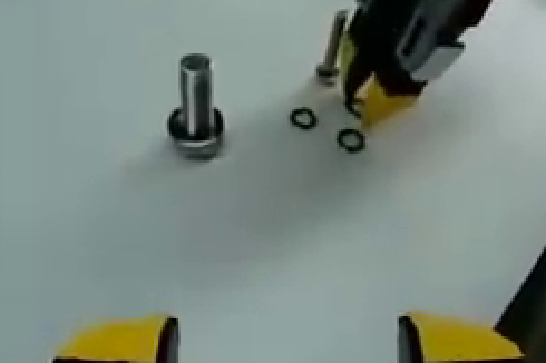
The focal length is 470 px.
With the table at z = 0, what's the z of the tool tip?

I'd estimate 117 millimeters.

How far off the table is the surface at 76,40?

It's 0 millimeters up.

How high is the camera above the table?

It's 242 millimeters up.

